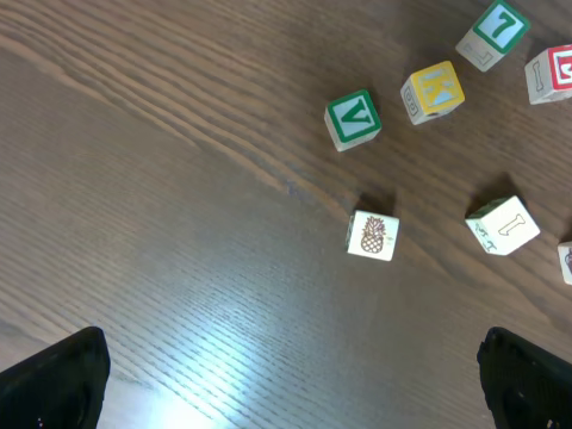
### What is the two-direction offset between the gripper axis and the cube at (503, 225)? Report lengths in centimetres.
Right by 14.4 centimetres; down by 4.8 centimetres

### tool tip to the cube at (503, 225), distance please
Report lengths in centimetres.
Approximately 22.0 centimetres

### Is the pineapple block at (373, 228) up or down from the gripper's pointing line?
Down

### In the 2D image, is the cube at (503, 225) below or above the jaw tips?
Above

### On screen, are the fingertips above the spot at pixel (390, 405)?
Yes

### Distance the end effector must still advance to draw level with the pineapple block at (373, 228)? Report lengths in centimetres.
Approximately 16.1 centimetres

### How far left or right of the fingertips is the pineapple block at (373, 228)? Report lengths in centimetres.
Right by 5.7 centimetres

